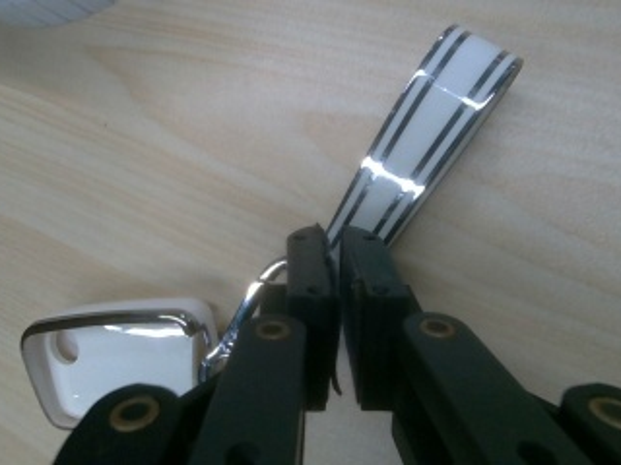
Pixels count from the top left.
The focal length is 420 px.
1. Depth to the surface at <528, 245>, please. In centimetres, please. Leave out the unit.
10.5
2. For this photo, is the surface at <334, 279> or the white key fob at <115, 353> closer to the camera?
surface at <334, 279>
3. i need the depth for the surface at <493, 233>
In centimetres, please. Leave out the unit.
10.7
